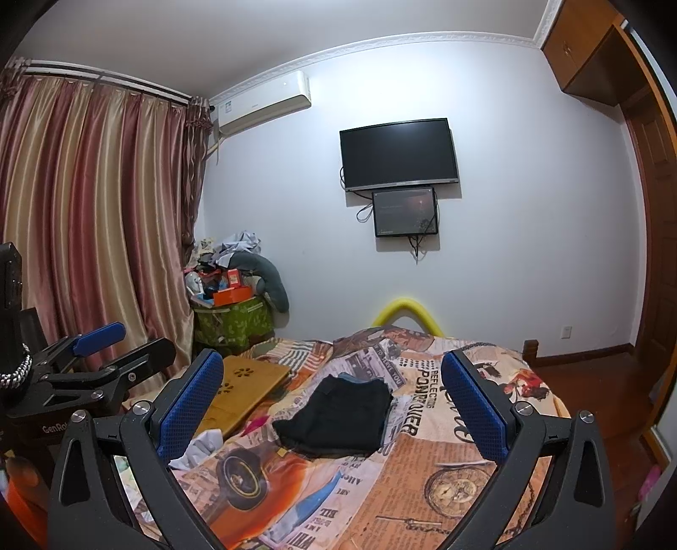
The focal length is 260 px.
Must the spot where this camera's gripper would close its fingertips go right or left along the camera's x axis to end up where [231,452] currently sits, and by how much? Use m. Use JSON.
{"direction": "left", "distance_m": 0.215}

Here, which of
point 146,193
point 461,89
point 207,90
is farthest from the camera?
point 207,90

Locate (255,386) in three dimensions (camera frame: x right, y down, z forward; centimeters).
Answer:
(-27.1, 38.2, 86.0)

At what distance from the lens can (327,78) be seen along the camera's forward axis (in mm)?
1567

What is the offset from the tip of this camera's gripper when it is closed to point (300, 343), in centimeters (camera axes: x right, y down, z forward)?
(-15.5, 27.9, 116.0)

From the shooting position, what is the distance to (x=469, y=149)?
1.353m

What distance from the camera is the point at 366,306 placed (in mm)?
1779

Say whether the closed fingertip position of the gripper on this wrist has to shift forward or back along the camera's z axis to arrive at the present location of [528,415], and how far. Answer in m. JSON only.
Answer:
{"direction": "back", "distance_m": 0.067}

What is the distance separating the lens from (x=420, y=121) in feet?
4.497

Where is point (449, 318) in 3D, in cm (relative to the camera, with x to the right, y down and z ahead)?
(78.6, 25.2, 159.4)

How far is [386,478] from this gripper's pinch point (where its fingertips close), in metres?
0.418

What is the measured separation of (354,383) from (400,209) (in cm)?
114.9

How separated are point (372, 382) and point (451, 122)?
63.86 inches

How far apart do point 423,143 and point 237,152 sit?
4.918 feet

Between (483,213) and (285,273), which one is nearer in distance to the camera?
(483,213)

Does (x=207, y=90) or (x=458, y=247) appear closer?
(x=458, y=247)

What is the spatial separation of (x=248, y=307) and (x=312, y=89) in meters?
1.717

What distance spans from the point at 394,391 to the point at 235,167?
6.760 ft

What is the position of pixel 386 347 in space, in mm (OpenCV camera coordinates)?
(199, 238, 902)

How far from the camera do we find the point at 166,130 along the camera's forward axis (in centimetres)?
159.4

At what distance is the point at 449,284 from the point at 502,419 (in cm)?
165.0

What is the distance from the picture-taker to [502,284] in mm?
1429

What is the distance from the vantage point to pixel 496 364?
65.1 cm

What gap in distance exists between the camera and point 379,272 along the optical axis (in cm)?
170.9

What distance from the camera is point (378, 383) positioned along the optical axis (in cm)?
68.0

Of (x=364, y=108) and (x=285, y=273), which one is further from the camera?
(x=285, y=273)

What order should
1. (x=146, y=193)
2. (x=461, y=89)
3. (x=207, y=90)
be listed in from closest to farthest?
(x=461, y=89), (x=146, y=193), (x=207, y=90)
